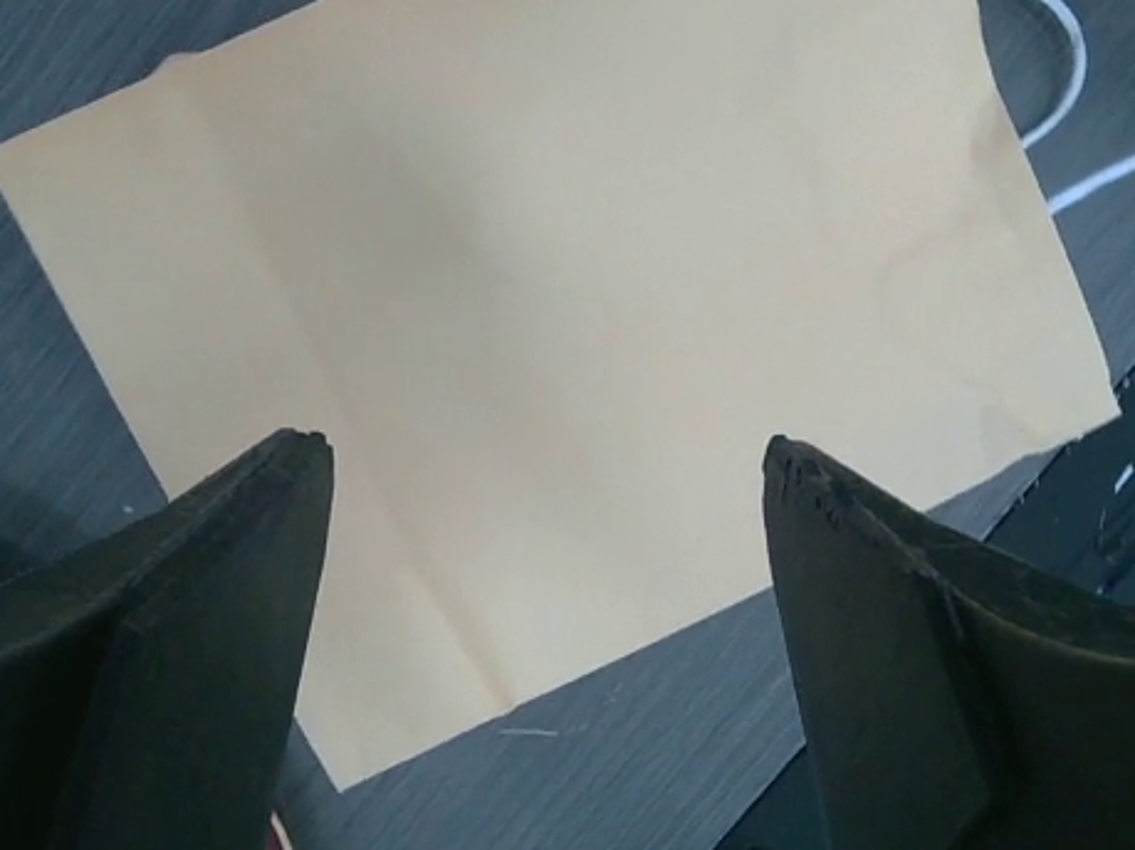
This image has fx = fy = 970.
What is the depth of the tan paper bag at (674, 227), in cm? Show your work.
True span ≈ 26.5 cm
Endpoints: (158, 473), (991, 77)
Span in the image = √((991 − 158)² + (473 − 77)²) = 922 px
Distance from the camera = focal length × true span / span in the image = 970 × 26.5 / 922 = 27.9 cm
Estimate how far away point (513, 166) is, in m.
0.270
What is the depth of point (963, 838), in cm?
7.9
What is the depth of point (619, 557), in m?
0.286
